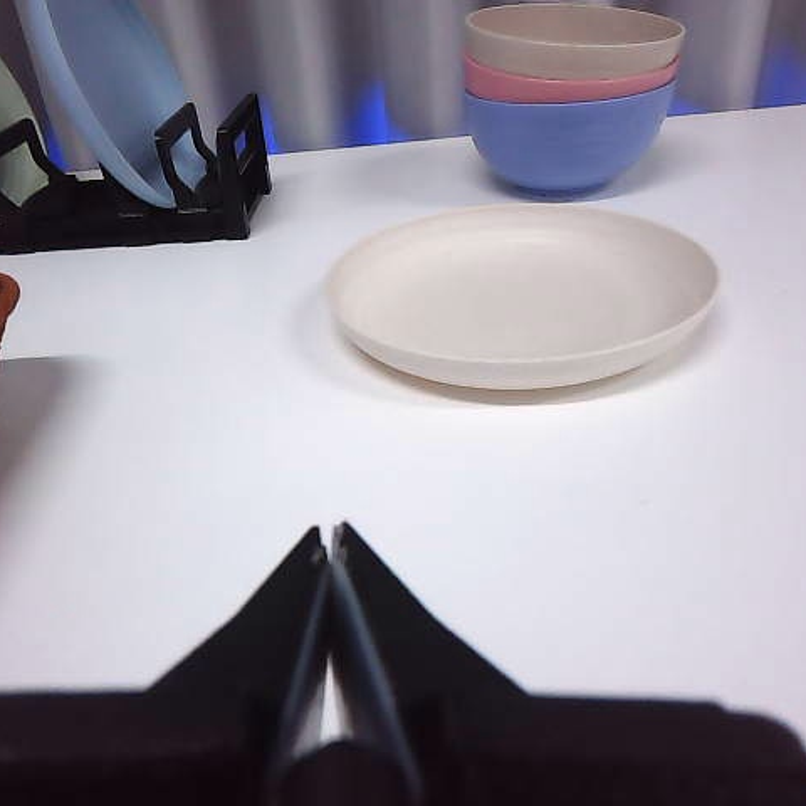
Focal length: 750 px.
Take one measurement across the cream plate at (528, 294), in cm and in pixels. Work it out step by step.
Physical size ≈ 19.3 cm
Opposite edges: (328, 297), (716, 297)
Size in pixels = 716 − 328 = 388 px
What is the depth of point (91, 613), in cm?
27.3
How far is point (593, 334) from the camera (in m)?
0.393
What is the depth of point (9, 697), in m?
0.058
